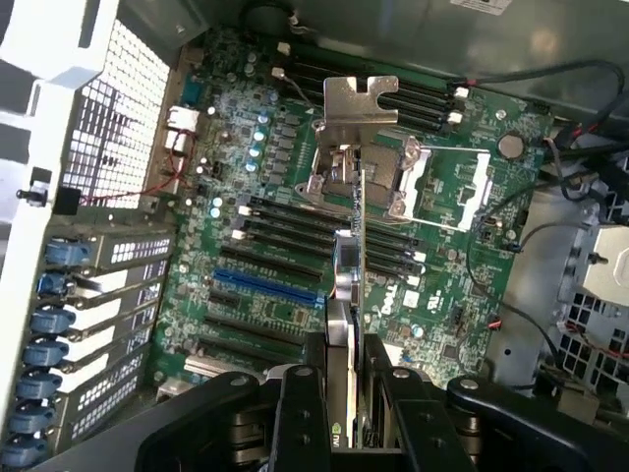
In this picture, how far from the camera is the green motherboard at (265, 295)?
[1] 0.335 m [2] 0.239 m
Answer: [1] 0.335 m
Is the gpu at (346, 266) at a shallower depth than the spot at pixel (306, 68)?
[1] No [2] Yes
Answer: [2] Yes
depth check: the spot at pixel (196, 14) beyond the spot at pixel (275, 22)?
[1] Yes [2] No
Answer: [2] No
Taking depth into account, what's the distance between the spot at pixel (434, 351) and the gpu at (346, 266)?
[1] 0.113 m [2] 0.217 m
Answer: [2] 0.217 m
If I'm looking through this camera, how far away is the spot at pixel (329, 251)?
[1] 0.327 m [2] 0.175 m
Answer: [1] 0.327 m
